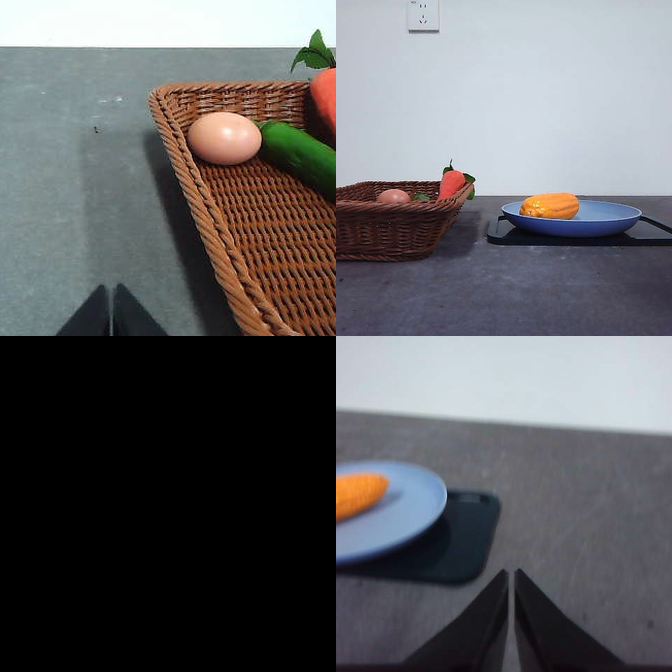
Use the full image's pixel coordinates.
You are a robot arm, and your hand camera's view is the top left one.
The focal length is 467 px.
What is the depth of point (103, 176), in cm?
40.2
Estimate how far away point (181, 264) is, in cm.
31.1
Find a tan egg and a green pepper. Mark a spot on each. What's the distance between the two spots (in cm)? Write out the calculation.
Tan egg: pixel (225, 136), depth: about 37.9 cm
Green pepper: pixel (331, 179), depth: about 34.7 cm
Difference across the image: about 7.9 cm
Depth difference = 37.9 - 34.7 = 3.2 cm
Total distance = sqrt(difference across the image^2 + depth difference^2) = sqrt(7.9^2 + 3.2^2) = 8.5 cm
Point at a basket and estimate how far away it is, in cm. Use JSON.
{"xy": [290, 277], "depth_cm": 28.6}
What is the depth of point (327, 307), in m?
0.267
